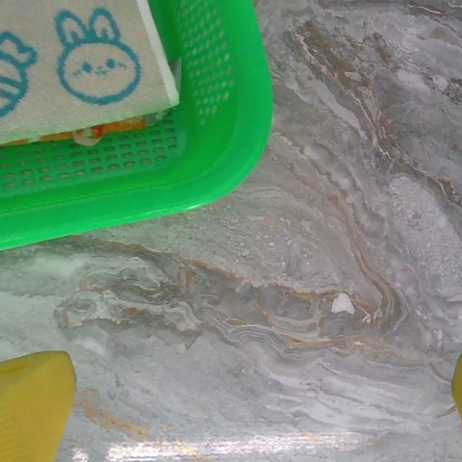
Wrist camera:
<question>Forward gap along the gripper's pointing direction between gripper tips and the green basket at (224, 183)?
A) 25.5 cm
B) 12.9 cm
C) 50.8 cm</question>
<answer>B)</answer>
<question>which direction should the robot hand go, and how much, to face the green basket at (224, 183) straight on
A) left: 2.1 cm, up: 0.6 cm
B) right: 2.1 cm, up: 0.6 cm</question>
<answer>A)</answer>
<question>If we only count the gripper's forward direction, how far is the bunny towel at (51, 67) from the fingertips?
A) 4.5 cm
B) 2.3 cm
C) 9.0 cm
D) 17.8 cm</question>
<answer>D)</answer>
<question>what's the in-plane offset to the bunny towel at (51, 67) from the tool tip's line
A) right: 12.9 cm, up: 6.4 cm
B) right: 12.9 cm, down: 6.4 cm
C) left: 12.9 cm, down: 6.4 cm
D) left: 12.9 cm, up: 6.4 cm</question>
<answer>D)</answer>
